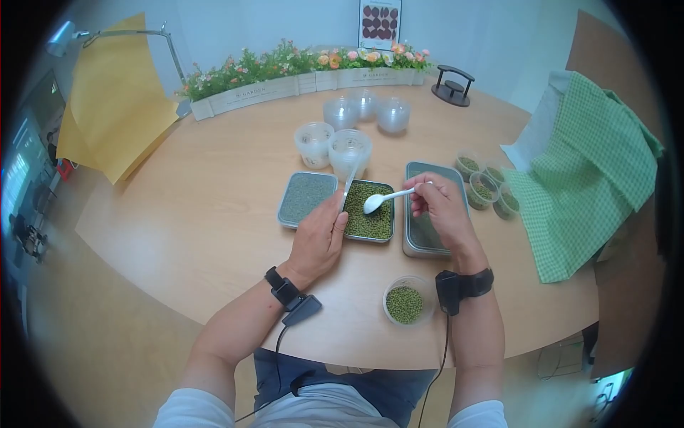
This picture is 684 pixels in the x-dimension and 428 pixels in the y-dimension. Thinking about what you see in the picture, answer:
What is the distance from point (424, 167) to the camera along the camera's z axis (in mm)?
473

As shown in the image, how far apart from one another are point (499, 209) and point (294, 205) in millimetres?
508

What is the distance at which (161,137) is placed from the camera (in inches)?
24.21

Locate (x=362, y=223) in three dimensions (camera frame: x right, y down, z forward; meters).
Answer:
(0.050, 0.031, 0.428)

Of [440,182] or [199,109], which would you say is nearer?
[440,182]

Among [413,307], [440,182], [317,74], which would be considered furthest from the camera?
[317,74]

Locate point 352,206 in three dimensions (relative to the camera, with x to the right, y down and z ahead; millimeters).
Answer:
(33, -2, 452)

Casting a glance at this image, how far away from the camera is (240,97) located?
2.219 ft

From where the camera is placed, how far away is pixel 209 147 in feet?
1.916

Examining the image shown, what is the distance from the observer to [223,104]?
67.2cm

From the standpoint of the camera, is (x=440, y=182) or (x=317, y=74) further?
(x=317, y=74)

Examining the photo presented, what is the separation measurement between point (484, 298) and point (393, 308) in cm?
16.3

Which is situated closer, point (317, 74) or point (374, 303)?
point (374, 303)

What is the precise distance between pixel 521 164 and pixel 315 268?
0.759 meters

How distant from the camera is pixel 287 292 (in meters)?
0.318

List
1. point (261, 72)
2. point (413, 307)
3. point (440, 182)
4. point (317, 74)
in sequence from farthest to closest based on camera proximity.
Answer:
point (317, 74)
point (261, 72)
point (413, 307)
point (440, 182)

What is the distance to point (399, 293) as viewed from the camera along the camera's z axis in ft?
1.207

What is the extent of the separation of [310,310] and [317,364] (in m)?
0.285

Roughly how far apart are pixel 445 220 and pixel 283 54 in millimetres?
719

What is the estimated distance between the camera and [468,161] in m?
0.516

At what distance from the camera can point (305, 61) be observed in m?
0.637

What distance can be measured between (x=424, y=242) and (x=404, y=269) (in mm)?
66

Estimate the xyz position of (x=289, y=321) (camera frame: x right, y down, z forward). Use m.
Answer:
(-0.078, 0.189, 0.322)
